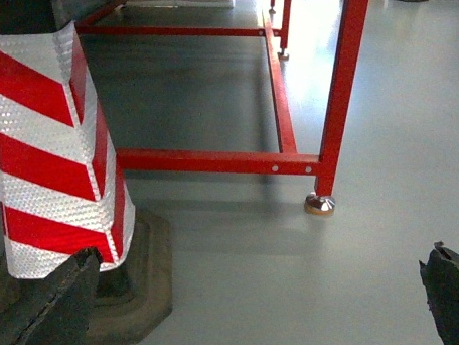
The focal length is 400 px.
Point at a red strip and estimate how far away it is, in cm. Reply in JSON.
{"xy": [12, 79], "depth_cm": 57.6}
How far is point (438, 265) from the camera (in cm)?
9.2
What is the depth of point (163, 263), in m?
0.841
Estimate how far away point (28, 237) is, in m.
0.677
